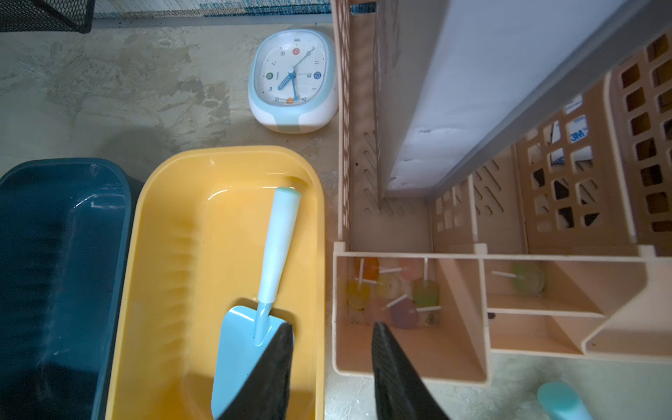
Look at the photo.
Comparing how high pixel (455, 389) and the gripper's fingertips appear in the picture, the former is lower.
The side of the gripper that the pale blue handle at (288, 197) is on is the left.
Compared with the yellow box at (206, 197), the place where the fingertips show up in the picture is lower.
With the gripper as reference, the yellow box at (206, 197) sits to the left.
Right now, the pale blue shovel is 161 mm from the gripper tips.
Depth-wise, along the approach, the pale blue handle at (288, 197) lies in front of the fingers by 138 mm.
